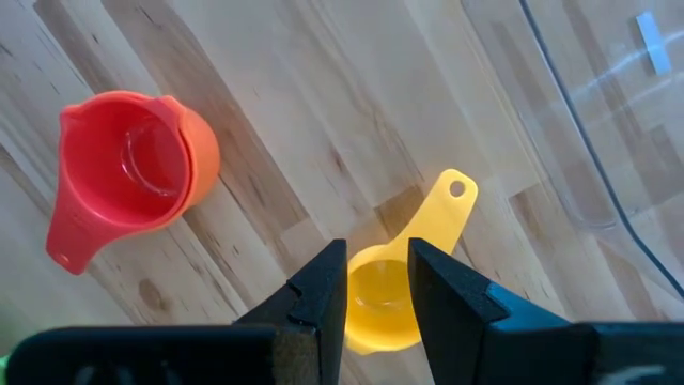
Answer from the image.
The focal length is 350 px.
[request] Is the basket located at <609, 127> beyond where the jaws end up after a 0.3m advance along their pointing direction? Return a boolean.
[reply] False
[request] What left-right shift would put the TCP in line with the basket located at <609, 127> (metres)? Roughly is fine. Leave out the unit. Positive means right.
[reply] +0.17
